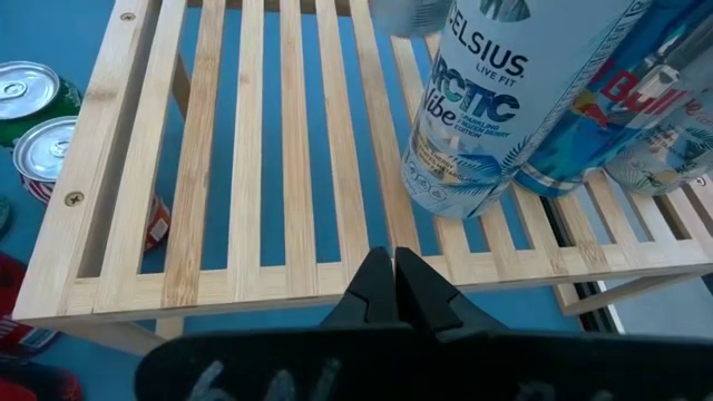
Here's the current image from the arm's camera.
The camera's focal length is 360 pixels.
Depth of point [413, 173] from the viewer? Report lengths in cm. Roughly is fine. 19 centimetres
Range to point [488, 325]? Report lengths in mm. 61 millimetres
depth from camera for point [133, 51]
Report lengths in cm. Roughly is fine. 22 centimetres
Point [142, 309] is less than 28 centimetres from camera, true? yep
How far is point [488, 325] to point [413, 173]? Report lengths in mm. 130 millimetres
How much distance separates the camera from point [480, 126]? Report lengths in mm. 137 millimetres
